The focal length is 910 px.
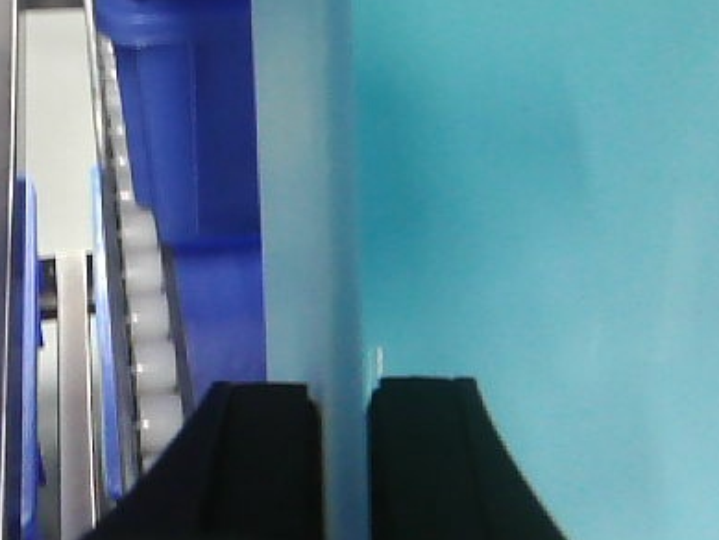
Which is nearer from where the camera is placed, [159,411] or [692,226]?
[692,226]

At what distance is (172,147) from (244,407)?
1.296 feet

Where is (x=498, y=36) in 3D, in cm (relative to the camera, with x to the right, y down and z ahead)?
(3.5, -5.8, 22.6)

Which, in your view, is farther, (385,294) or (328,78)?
(385,294)

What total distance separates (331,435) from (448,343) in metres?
0.112

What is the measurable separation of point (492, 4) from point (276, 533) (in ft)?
0.571

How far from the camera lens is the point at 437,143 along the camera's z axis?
0.219 metres

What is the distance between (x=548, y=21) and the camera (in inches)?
8.96

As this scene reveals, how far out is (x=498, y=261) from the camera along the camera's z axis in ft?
0.704

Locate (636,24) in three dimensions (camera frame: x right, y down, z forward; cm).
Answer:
(7.0, -6.2, 23.0)

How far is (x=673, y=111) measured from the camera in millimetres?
223

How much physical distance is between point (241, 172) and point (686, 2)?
1.068ft

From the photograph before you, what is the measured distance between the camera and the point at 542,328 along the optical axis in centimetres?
21.5

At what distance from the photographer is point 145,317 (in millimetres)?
517

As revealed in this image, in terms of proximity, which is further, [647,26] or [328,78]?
[647,26]

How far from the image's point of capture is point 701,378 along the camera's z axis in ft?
0.712

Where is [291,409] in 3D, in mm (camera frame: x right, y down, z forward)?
(-8, 16, 106)

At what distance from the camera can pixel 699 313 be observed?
21.9 cm

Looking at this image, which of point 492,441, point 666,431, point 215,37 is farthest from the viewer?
point 215,37

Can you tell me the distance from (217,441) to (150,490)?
0.035 feet

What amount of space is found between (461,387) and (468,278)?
0.110 metres

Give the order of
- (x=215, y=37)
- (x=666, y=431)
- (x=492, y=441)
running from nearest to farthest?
(x=492, y=441), (x=666, y=431), (x=215, y=37)

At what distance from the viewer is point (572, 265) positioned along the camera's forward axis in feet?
0.708
